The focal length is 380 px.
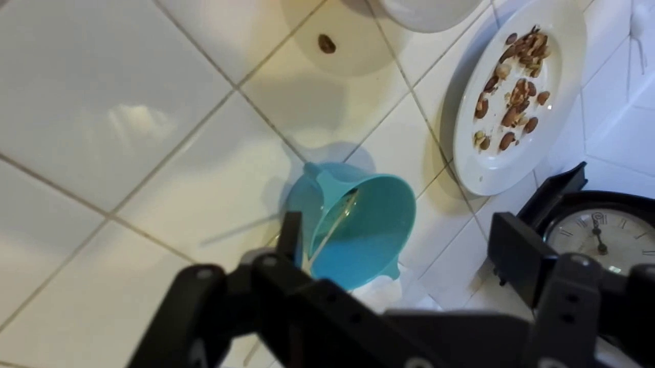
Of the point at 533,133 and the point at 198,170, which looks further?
the point at 533,133

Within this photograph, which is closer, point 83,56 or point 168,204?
point 83,56

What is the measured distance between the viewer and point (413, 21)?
22.9 cm

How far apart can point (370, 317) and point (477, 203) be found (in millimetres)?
422

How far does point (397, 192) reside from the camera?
0.945 ft

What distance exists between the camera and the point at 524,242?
0.443 ft

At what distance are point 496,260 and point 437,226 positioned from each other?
0.287 m

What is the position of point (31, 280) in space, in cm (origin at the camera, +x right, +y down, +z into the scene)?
(-17.4, 5.7, 22.0)

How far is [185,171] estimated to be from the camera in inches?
9.61

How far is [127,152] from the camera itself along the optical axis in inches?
8.68

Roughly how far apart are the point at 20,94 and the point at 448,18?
0.787ft

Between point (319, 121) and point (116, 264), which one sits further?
point (319, 121)

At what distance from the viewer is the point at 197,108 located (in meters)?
0.232

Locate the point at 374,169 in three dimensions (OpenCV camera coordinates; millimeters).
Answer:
(42, -14, 342)

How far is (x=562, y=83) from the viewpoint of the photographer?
1.399 feet

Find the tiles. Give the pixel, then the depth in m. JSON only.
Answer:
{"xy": [66, 91], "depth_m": 0.193}

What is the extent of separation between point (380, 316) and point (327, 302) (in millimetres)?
13

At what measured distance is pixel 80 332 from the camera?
9.86 inches
